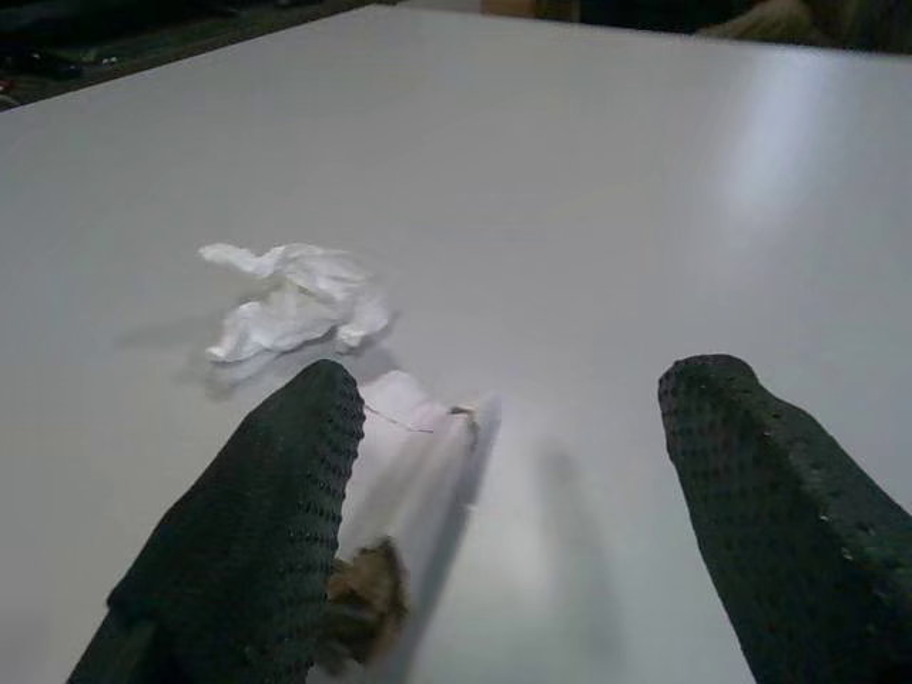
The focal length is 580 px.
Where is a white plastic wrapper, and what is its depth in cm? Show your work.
Pixel: (318, 292)
Edge pixels: (292, 244), (299, 345)
Span in the image = sqrt((299 - 292)^2 + (345 - 244)^2) = 101 px
Physical span ≈ 4.1 cm
Distance = focal length * physical span / span in the image = 580 * 4.1 / 101 = 23.5 cm
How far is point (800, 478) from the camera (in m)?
0.07
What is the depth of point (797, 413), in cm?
7.5
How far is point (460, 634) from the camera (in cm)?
15.7
